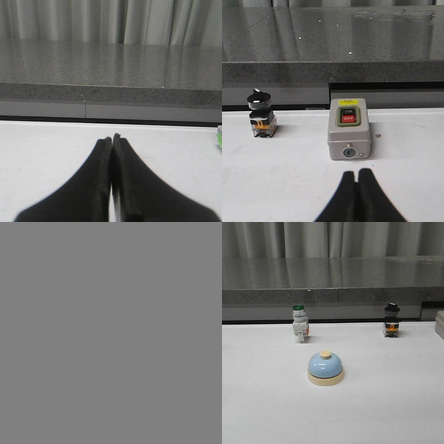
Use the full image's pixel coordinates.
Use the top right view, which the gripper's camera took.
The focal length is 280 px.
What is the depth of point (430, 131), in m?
0.455
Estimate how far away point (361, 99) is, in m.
0.446
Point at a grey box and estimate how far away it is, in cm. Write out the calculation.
Position in the image: (349, 129)
Opposite edges: (328, 129), (370, 129)
Apparent span = 370 - 328 = 42 px
Physical span ≈ 5.7 cm
Distance from the camera = focal length · physical span / apparent span = 280 · 5.7 / 42 = 38.0 cm
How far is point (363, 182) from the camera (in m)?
0.099
